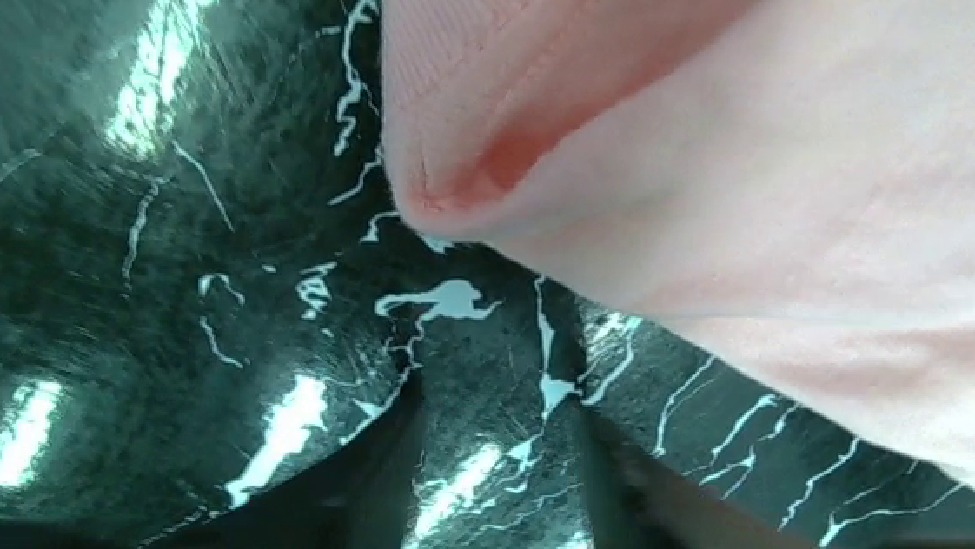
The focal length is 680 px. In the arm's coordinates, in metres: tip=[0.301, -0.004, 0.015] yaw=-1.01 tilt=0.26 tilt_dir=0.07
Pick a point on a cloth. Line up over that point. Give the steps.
Cloth: pixel (769, 131)
Spot straight below the gripper: (495, 408)
Gap right in the image ≈ 0.050 m
Gap up in the image ≈ 0.062 m
Image right, in the arm's axes = (cos(yaw), sin(yaw)) = (cos(-1.01), sin(-1.01)) = (0.532, -0.847)
Image up, in the arm's axes = (-sin(yaw), cos(yaw)) = (0.847, 0.532)
Move = gap right × image right + gap up × image up = 0.050 × (0.532, -0.847) + 0.062 × (0.847, 0.532) = (0.079, -0.009) m
Target = tip + move = (0.301, -0.004) + (0.079, -0.009) = (0.380, -0.013) m
Length of the move = √(0.079² + (-0.009)²) = 0.080 m
Lined up before the move (within 0.02 m)? 0.080 ≥ 0.02, so no
